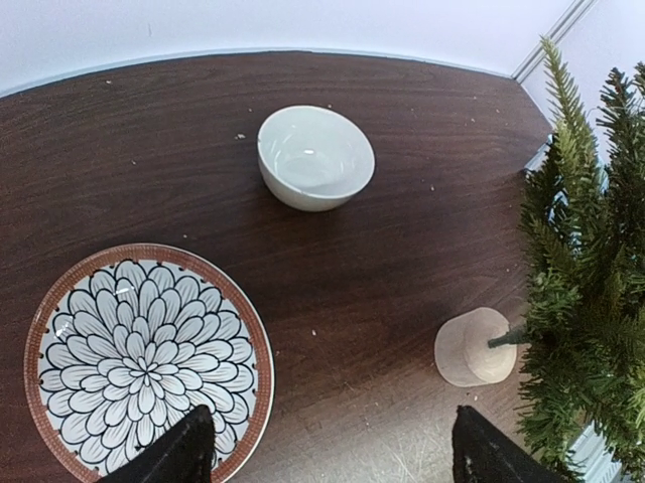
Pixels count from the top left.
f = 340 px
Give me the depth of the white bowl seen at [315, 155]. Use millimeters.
363 millimeters
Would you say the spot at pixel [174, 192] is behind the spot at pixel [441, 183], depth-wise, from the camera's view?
Nope
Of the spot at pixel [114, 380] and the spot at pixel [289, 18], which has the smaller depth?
The spot at pixel [114, 380]
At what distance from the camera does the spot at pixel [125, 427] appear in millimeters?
211 millimeters
